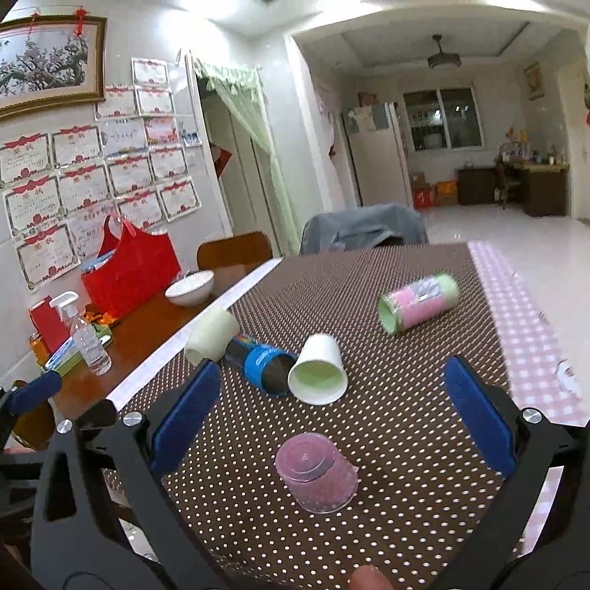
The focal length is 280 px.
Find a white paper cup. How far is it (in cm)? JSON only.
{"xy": [317, 377], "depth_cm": 34.3}
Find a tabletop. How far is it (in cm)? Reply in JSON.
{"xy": [406, 371], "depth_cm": 35.9}
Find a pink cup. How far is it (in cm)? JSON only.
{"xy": [317, 472], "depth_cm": 18.4}
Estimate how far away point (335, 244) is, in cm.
109.7
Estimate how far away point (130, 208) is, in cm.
102.6
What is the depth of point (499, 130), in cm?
372.6
